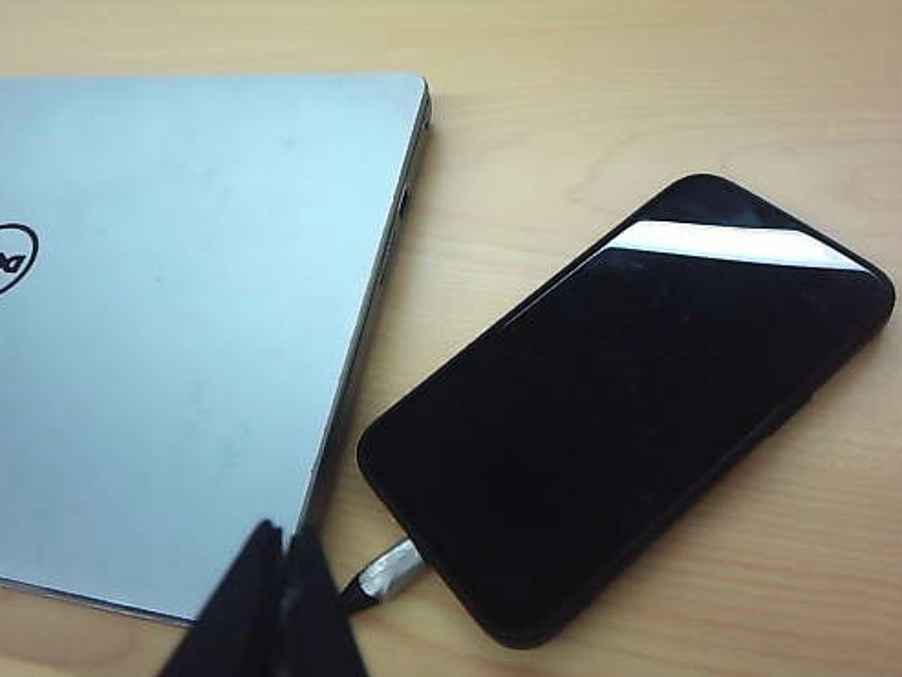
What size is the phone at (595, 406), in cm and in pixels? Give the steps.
Physical span ≈ 16.3 cm
Edge pixels: (428, 561), (796, 220)
Apparent span = sqrt((796 - 428)^2 + (561 - 220)^2) = 502 px
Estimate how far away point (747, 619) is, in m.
0.217
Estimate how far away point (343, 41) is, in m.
0.419
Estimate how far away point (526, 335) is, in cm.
27.2
